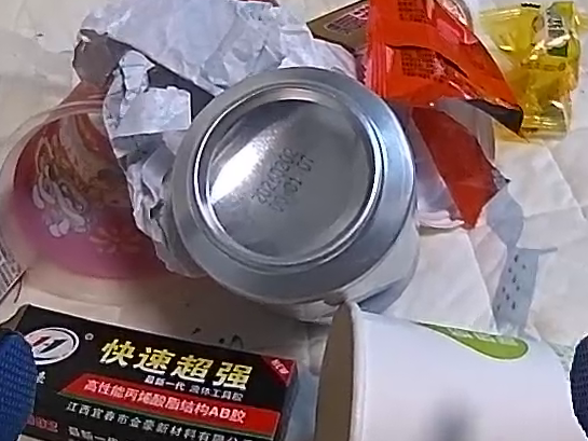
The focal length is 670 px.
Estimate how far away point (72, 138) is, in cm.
25.0
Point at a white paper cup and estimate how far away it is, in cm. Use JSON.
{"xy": [450, 439], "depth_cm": 15.4}
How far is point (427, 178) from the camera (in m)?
0.29
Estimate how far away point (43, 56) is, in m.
0.42
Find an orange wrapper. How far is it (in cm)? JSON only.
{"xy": [428, 45], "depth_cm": 26.2}
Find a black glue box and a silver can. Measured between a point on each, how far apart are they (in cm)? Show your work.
Black glue box: pixel (159, 396), depth ≈ 20.5 cm
Silver can: pixel (299, 185), depth ≈ 16.8 cm
Difference across the image ≈ 8.6 cm
Depth difference = 20.5 - 16.8 = 3.7 cm
Total distance = sqrt(difference across the image^2 + depth difference^2) = sqrt(8.6^2 + 3.7^2) = 9.4 cm
